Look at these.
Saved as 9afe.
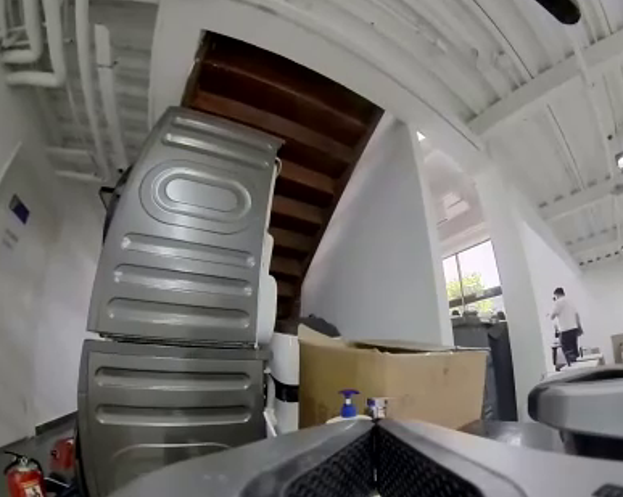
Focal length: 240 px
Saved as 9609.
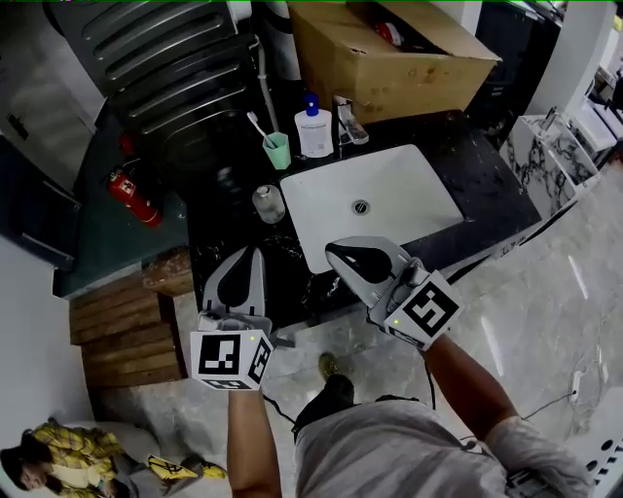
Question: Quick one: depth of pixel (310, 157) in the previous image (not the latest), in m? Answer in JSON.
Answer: {"result_m": 1.91}

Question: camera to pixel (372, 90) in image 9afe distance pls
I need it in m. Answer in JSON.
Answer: {"result_m": 1.48}

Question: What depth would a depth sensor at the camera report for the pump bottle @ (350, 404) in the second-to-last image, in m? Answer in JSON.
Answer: {"result_m": 0.41}

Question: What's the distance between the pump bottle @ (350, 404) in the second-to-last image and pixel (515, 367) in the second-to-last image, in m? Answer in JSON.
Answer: {"result_m": 1.59}

